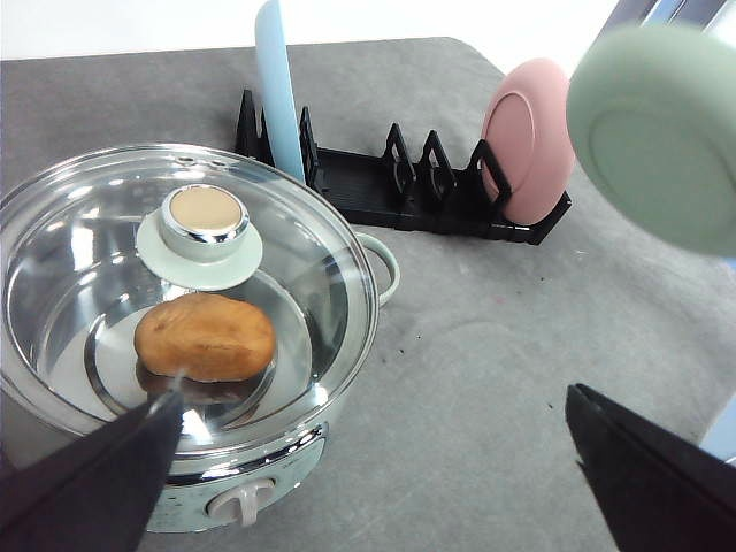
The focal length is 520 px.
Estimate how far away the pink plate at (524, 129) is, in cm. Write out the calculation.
Real size ~ 19.0 cm
Edge pixels: (521, 64), (534, 223)
Size in the image = sqrt((534 - 521)**2 + (223 - 64)**2) = 160 px
Distance = focal length * real size / size in the image = 520 * 19.0 / 160 = 61.8 cm
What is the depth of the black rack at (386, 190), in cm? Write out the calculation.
Real size ~ 12.3 cm
Edge pixels: (422, 231), (439, 140)
Size in the image = sqrt((439 - 422)**2 + (231 - 140)**2) = 93 px
Distance = focal length * real size / size in the image = 520 * 12.3 / 93 = 68.8 cm
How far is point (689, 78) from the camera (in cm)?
34.1
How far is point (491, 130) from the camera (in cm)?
68.6
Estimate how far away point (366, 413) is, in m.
0.468
